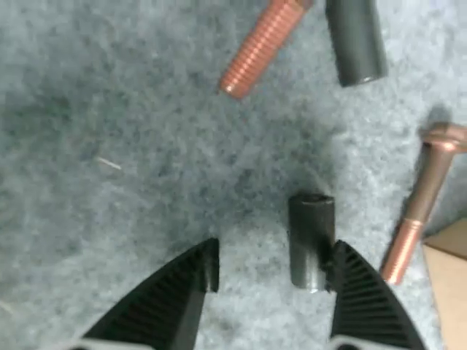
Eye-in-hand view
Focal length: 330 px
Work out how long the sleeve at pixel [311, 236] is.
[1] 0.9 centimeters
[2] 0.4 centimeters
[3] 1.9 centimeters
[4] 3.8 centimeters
4
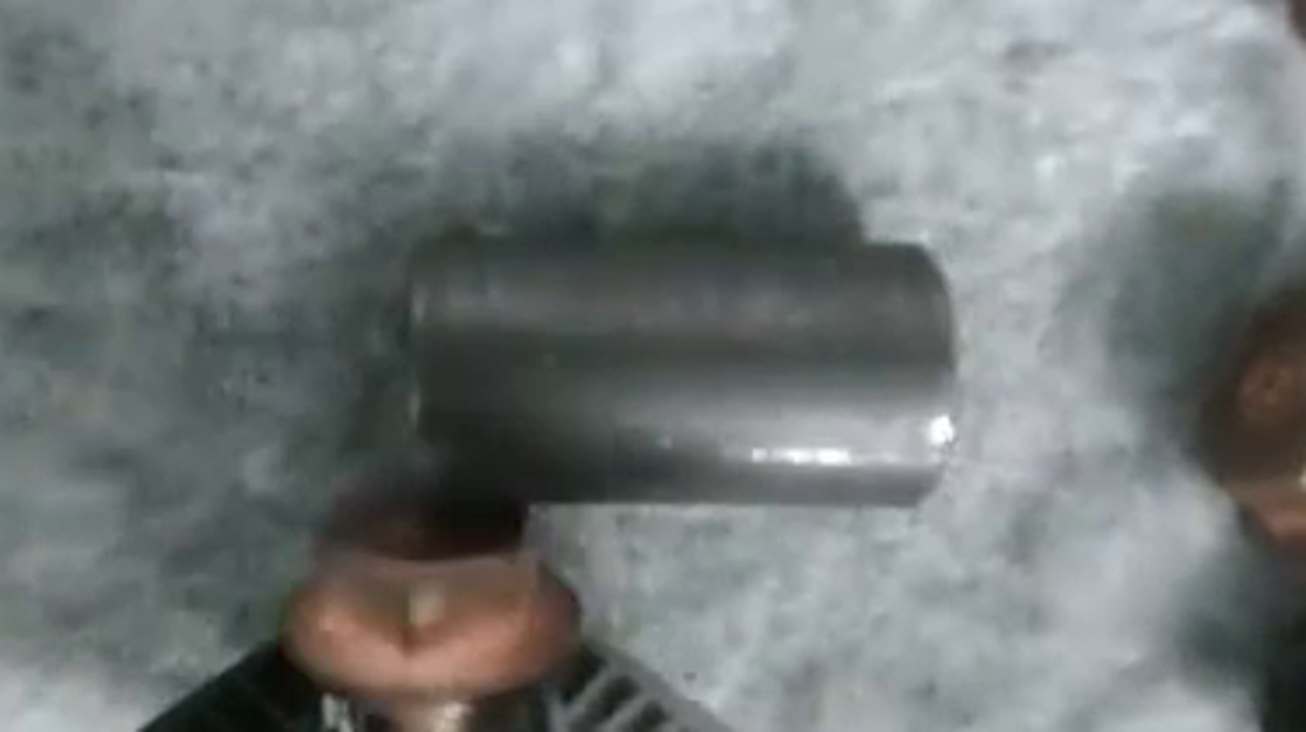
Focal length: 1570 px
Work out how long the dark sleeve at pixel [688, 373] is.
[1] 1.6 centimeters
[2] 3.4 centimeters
2
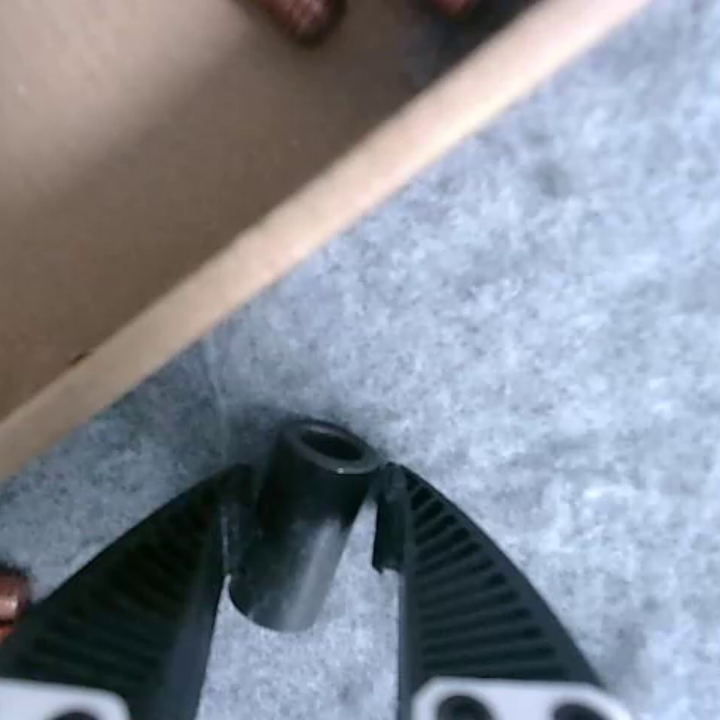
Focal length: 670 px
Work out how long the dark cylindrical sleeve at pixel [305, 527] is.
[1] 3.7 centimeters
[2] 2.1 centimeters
1
